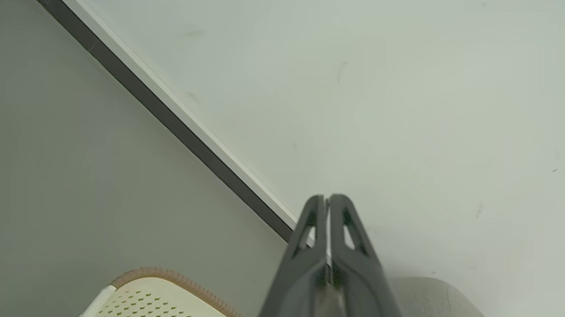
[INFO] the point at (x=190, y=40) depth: 598 mm.
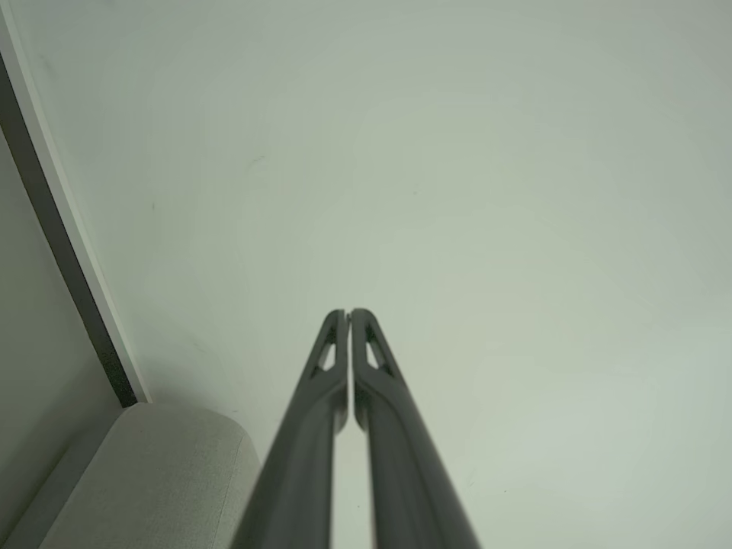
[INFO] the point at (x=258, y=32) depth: 431 mm.
